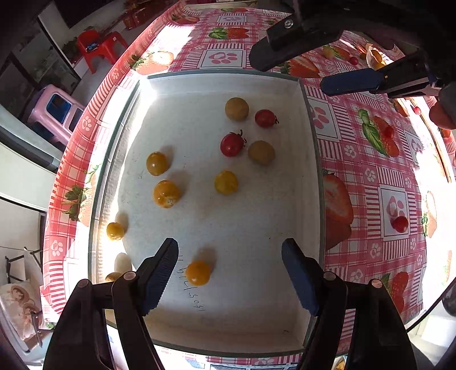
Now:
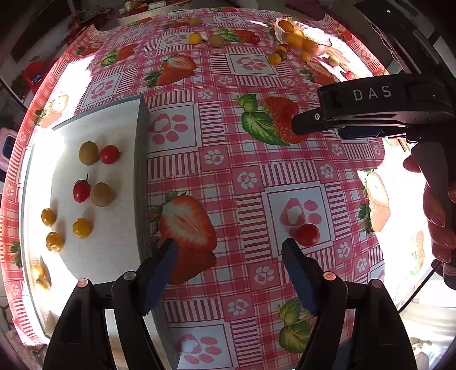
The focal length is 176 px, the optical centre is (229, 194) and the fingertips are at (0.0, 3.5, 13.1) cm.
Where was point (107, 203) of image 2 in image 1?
[267, 163]
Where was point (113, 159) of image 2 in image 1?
[269, 124]
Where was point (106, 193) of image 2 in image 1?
[267, 153]
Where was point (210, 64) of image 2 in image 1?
[329, 72]
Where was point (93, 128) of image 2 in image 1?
[231, 89]
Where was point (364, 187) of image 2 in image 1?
[425, 201]
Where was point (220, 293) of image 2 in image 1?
[349, 262]
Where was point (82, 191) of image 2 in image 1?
[236, 145]
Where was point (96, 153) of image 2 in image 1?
[247, 113]
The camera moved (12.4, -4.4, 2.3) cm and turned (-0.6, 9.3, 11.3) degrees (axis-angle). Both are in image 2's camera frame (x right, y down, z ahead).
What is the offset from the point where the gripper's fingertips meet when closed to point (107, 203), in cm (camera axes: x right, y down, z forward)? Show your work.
Match in image 1: (267, 163)
Lens distortion: too large to triangulate
Depth ≈ 14.2 cm
Right of the camera ≈ -11.9 cm
Down from the camera ≈ 0.8 cm
From the fingertips = (right, down, depth) - fingertips = (-11.9, 0.8, 14.2) - (0.0, 3.5, 13.1) = (-11.9, -2.7, 1.1) cm
Would closing now pinch that exact spot? no
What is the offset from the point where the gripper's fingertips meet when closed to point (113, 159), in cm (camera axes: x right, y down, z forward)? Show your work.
Match in image 1: (269, 124)
Lens distortion: too large to triangulate
Depth ≈ 15.4 cm
Right of the camera ≈ -12.3 cm
Down from the camera ≈ -3.7 cm
From the fingertips = (right, down, depth) - fingertips = (-12.3, -3.7, 15.4) - (0.0, 3.5, 13.1) = (-12.3, -7.2, 2.3) cm
Would closing now pinch that exact spot? no
